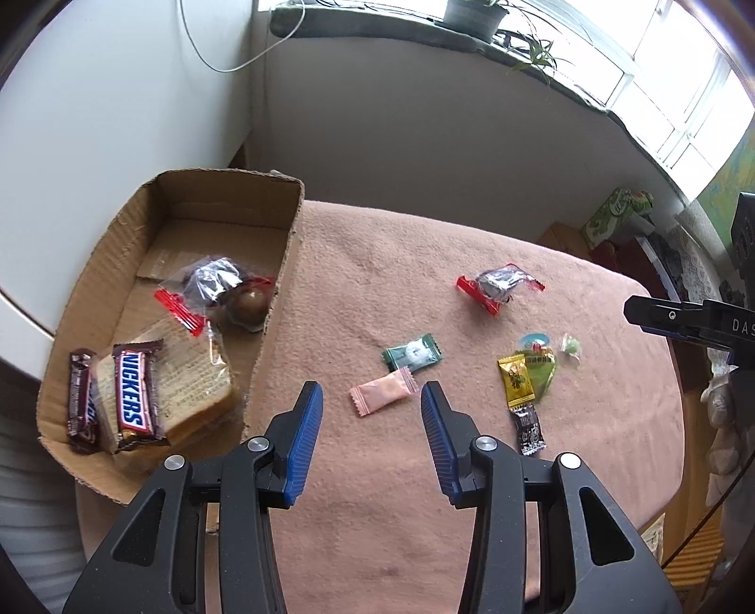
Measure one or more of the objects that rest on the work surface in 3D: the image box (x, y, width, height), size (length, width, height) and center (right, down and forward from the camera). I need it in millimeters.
- green candy packet: [519, 333, 37, 68], [60, 26, 21], [152, 54, 240] mm

